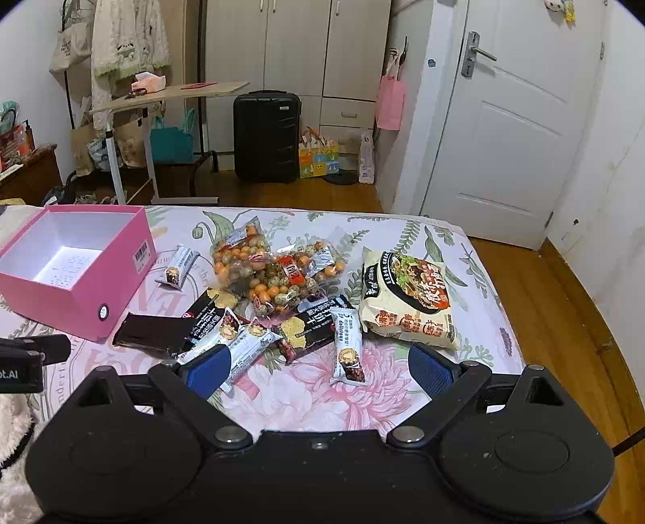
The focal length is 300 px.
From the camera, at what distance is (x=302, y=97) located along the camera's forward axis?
1572mm

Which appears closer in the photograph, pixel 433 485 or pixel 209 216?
pixel 433 485

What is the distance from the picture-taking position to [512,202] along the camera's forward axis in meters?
1.33

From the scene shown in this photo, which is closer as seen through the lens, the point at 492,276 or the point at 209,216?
the point at 209,216

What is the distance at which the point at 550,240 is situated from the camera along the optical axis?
4.554 ft

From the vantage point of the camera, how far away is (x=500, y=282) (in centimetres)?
126.6

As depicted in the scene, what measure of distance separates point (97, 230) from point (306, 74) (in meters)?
1.54

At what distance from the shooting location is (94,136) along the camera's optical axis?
4.216ft

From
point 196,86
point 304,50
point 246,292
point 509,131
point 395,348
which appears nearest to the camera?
point 395,348

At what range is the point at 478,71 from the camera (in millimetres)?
920

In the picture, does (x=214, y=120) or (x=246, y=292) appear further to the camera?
(x=214, y=120)

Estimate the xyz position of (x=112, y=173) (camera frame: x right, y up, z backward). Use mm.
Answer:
(-841, 432, -956)

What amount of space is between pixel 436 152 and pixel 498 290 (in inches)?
27.42

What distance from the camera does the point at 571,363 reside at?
92.1 cm

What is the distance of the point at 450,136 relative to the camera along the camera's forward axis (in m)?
1.16

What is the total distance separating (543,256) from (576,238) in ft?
0.97

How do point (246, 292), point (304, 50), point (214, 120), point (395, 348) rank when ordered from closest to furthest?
1. point (395, 348)
2. point (246, 292)
3. point (304, 50)
4. point (214, 120)

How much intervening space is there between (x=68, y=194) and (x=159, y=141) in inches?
22.73

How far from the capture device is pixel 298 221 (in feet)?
2.03

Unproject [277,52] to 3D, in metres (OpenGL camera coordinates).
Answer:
(-0.241, 1.306, -1.349)

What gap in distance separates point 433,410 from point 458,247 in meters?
0.61

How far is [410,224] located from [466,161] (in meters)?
0.89

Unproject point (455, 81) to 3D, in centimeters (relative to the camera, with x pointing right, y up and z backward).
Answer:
(57.6, 84.5, -97.6)
